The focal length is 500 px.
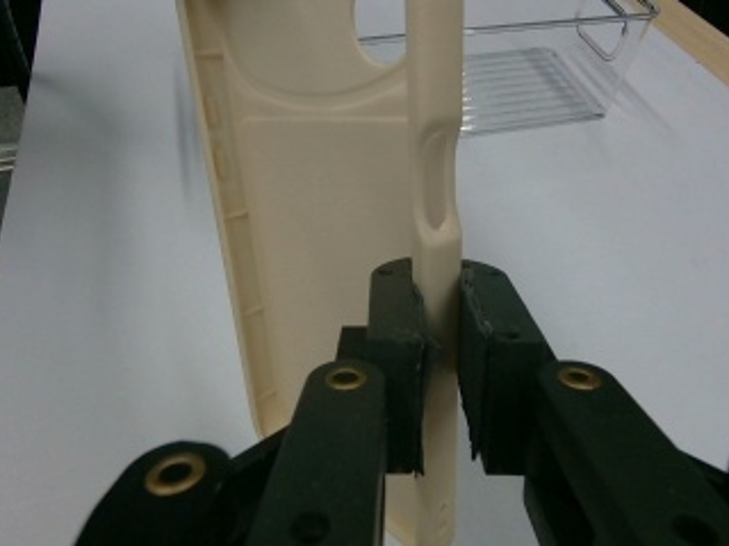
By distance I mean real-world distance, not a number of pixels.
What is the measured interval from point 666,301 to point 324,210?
0.680ft

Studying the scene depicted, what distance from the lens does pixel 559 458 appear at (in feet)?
0.201

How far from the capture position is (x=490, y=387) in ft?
0.244

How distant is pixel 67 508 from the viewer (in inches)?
7.41

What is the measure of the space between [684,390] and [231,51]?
0.744ft

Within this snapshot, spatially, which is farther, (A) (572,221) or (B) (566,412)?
(A) (572,221)

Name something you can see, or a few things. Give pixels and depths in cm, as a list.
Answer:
- case (310,194): 12.1 cm

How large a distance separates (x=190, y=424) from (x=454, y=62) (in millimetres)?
184

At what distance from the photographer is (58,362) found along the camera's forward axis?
224 millimetres

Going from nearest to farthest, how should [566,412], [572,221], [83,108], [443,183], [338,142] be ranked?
[566,412]
[443,183]
[338,142]
[572,221]
[83,108]

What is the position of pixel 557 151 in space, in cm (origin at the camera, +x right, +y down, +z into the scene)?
(12.5, -7.9, 31.5)

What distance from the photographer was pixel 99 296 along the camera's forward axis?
0.245 meters

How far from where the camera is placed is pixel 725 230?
0.274 metres

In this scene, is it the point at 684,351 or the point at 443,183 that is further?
the point at 684,351

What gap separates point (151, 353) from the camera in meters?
0.227

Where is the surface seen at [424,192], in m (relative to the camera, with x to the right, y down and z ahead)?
(0.010, -0.014, 0.083)

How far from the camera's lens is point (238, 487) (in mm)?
61
